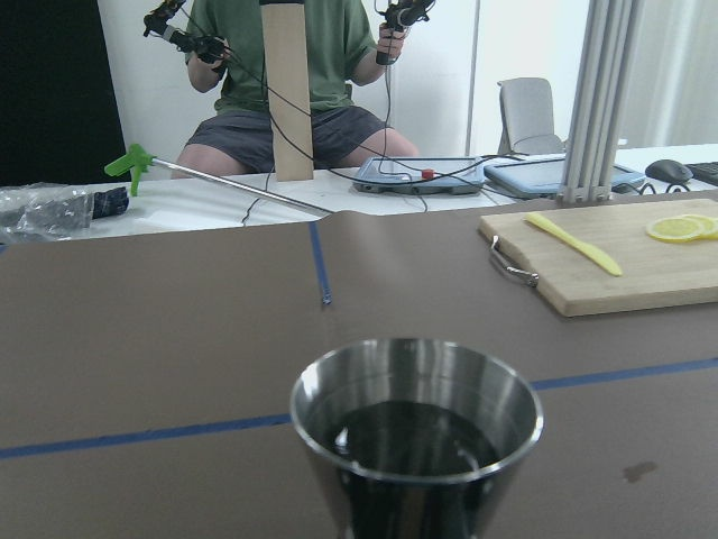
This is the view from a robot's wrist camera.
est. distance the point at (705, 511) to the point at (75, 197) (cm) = 100.7
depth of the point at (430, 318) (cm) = 48.2
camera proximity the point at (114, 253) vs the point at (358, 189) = point at (114, 253)
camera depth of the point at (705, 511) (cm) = 28.4
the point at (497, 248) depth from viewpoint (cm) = 60.6
